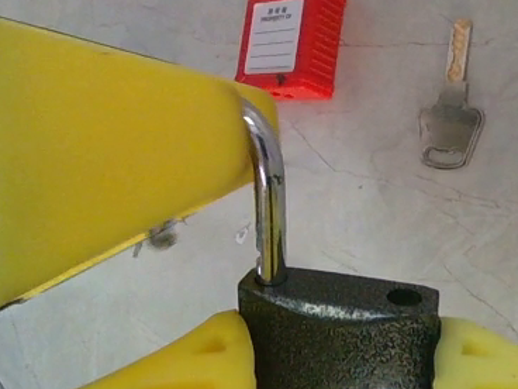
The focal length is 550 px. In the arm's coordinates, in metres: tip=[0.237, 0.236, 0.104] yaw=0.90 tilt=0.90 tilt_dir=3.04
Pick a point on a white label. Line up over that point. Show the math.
White label: at (270, 50)
Spot straight below the gripper: (342, 353)
Gap right in the image ~ -0.081 m
Gap up in the image ~ 0.103 m
Image right, in the arm's axes = (cos(yaw), sin(yaw)) = (cos(0.90), sin(0.90)) = (0.622, 0.783)
Image up, in the arm's axes = (-sin(yaw), cos(yaw)) = (-0.783, 0.622)
Move = gap right * image right + gap up * image up = -0.081 * (0.622, 0.783) + 0.103 * (-0.783, 0.622) = (-0.131, 0.001) m
Goal = tip + move = (0.237, 0.236) + (-0.131, 0.001) = (0.106, 0.237) m
Distance to move = sqrt((-0.131)**2 + 0.001**2) = 0.131 m
Lined up already (within 0.02 m)? 0.131 >= 0.02, so no
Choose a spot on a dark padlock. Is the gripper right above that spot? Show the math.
Dark padlock: at (345, 346)
Spot straight below the gripper: (342, 353)
Gap right in the image ~ 0.008 m
Gap up in the image ~ 0.003 m
Image right, in the arm's axes = (cos(yaw), sin(yaw)) = (cos(0.90), sin(0.90)) = (0.622, 0.783)
Image up, in the arm's axes = (-sin(yaw), cos(yaw)) = (-0.783, 0.622)
Move = gap right * image right + gap up * image up = 0.008 * (0.622, 0.783) + 0.003 * (-0.783, 0.622) = (0.003, 0.008) m
Goal = tip + move = (0.237, 0.236) + (0.003, 0.008) = (0.240, 0.244) m
Distance to move = sqrt(0.003**2 + 0.008**2) = 0.009 m
Lined up (within 0.02 m)? 0.009 < 0.02, so yes
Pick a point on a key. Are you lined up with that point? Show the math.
Key: at (451, 124)
Spot straight below the gripper: (342, 353)
Gap right in the image ~ -0.016 m, ignoring height (the point only appears right of the landing spot because of the viewpoint)
Gap up in the image ~ 0.065 m
Image right, in the arm's axes = (cos(yaw), sin(yaw)) = (cos(0.90), sin(0.90)) = (0.622, 0.783)
Image up, in the arm's axes = (-sin(yaw), cos(yaw)) = (-0.783, 0.622)
Move = gap right * image right + gap up * image up = -0.016 * (0.622, 0.783) + 0.065 * (-0.783, 0.622) = (-0.061, 0.028) m
Goal = tip + move = (0.237, 0.236) + (-0.061, 0.028) = (0.176, 0.264) m
Distance to move = sqrt((-0.061)**2 + 0.028**2) = 0.067 m
Lined up (within 0.02 m)? 0.067 >= 0.02, so no
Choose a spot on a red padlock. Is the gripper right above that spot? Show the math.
Red padlock: at (294, 16)
Spot straight below the gripper: (342, 353)
Gap right in the image ~ -0.069 m
Gap up in the image ~ 0.114 m
Image right, in the arm's axes = (cos(yaw), sin(yaw)) = (cos(0.90), sin(0.90)) = (0.622, 0.783)
Image up, in the arm's axes = (-sin(yaw), cos(yaw)) = (-0.783, 0.622)
Move = gap right * image right + gap up * image up = -0.069 * (0.622, 0.783) + 0.114 * (-0.783, 0.622) = (-0.132, 0.017) m
Goal = tip + move = (0.237, 0.236) + (-0.132, 0.017) = (0.105, 0.253) m
Distance to move = sqrt((-0.132)**2 + 0.017**2) = 0.133 m
Lined up (within 0.02 m)? 0.133 >= 0.02, so no
